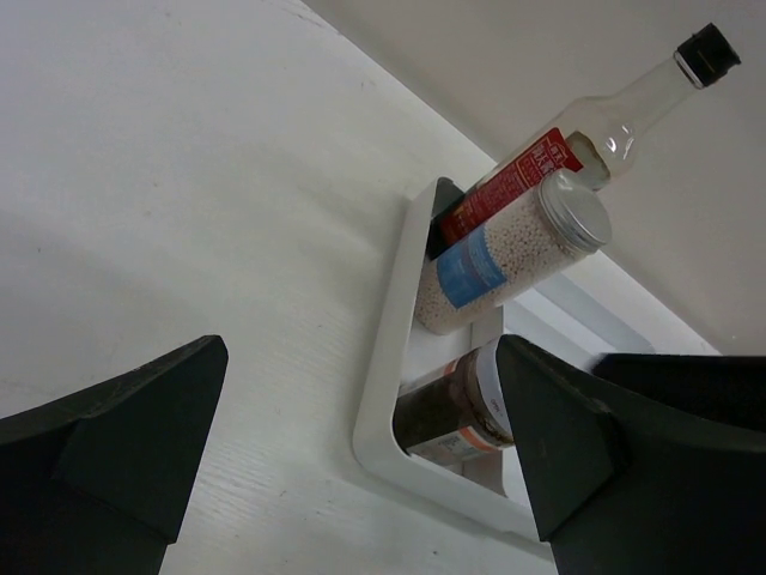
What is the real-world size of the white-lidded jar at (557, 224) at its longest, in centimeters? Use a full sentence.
At its longest, the white-lidded jar at (557, 224) measures roughly 15.5 cm.
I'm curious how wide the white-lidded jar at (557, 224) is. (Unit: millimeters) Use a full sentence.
A gripper closing on the white-lidded jar at (557, 224) needs an opening of about 54 mm.
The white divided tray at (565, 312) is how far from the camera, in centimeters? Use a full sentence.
From where the picture was taken, the white divided tray at (565, 312) is about 52.9 cm away.
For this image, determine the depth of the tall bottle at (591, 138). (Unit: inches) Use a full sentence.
The camera sees the tall bottle at (591, 138) at a depth of 12.4 in.
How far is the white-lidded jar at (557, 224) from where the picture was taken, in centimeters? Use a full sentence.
The distance between the lens and the white-lidded jar at (557, 224) is 28.5 cm.
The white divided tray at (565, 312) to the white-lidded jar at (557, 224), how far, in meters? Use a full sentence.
The white divided tray at (565, 312) and the white-lidded jar at (557, 224) sit about 0.274 m from each other.
